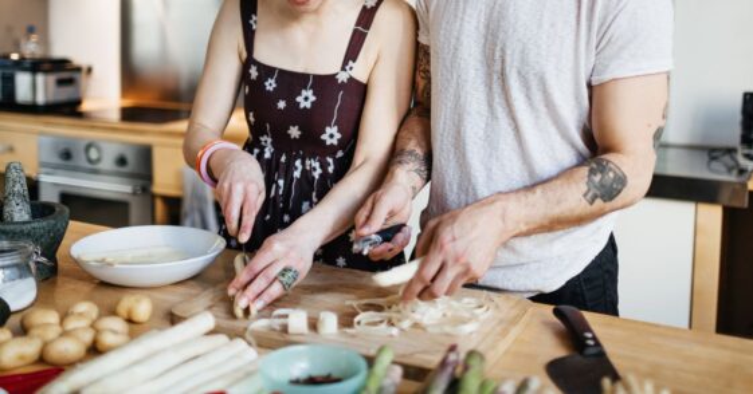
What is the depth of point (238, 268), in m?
1.303
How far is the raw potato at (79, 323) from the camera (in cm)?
122.1
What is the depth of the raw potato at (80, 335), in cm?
117.1
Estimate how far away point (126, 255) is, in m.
1.545
